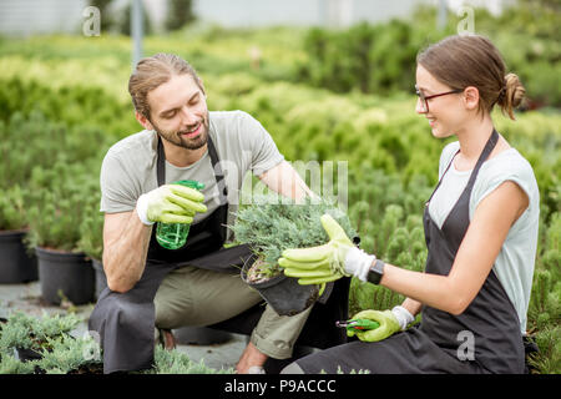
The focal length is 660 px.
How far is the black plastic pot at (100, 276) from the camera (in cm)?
370.9
